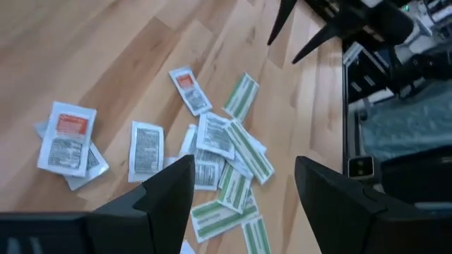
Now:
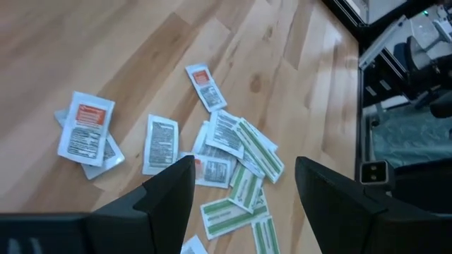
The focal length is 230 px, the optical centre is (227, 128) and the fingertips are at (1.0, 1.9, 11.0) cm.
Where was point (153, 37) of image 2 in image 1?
[133, 44]
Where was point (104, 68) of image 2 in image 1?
[84, 76]
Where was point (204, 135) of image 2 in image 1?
[191, 139]
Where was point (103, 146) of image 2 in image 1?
[86, 156]
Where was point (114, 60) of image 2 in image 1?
[94, 68]
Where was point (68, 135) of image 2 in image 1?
[49, 147]
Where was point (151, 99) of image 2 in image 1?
[134, 105]
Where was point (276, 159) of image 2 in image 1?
[264, 159]
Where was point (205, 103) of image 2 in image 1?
[190, 107]
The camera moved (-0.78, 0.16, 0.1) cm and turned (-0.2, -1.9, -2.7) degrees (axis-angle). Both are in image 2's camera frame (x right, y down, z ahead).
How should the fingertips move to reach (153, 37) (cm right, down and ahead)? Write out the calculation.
Same point in image 1: (133, 44)
Lens distortion: small
Without the rotation = (133, 44) rotated by (0.2, 1.9, 2.7) degrees = (146, 40)
Disparity in x = 146 − 153 = -7 px, too small to triangulate
Depth by eye ≈ 27.0 cm
Right of the camera ≈ -8.8 cm
Down from the camera ≈ -10.8 cm
Offset = (right, down, depth) − fingertips = (-8.8, -10.8, 27.0) − (1.0, 1.9, 11.0) = (-9.8, -12.7, 16.0) cm
Between the fingers? no
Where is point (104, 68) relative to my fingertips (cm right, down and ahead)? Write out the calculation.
Same point in image 1: (84, 76)
Lens distortion: small
Without the rotation = (84, 76) rotated by (0.2, 1.9, 2.7) degrees = (97, 70)
Disparity in x = 97 − 104 = -7 px, too small to triangulate
Depth by eye ≈ 22.7 cm
Right of the camera ≈ -12.3 cm
Down from the camera ≈ -6.1 cm
Offset = (right, down, depth) − fingertips = (-12.3, -6.1, 22.7) − (1.0, 1.9, 11.0) = (-13.3, -8.0, 11.7) cm
Between the fingers? no
